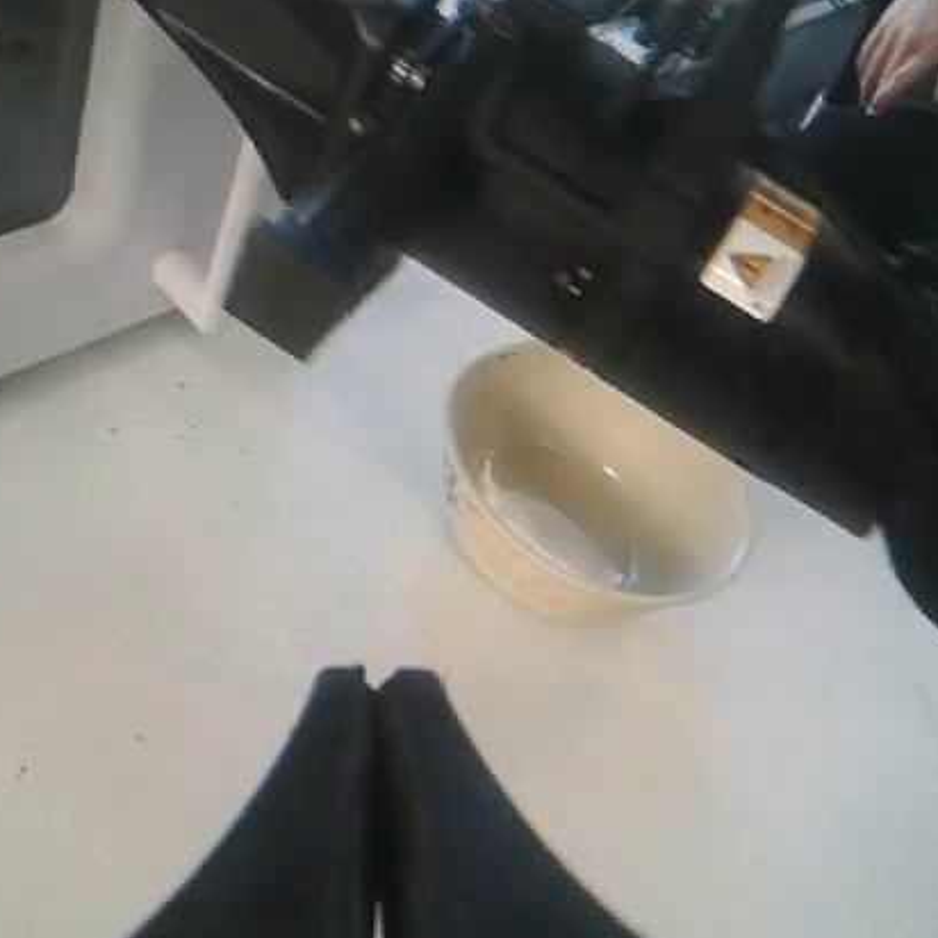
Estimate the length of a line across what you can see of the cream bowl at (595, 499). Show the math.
Real size ~ 11.2 cm
Edge pixels: (447, 418), (712, 591)
Apparent size = sqrt((712 - 447)**2 + (591 - 418)**2) = 316 px
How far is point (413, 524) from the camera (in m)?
0.441
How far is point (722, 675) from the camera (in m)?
0.435
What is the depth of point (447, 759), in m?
0.095
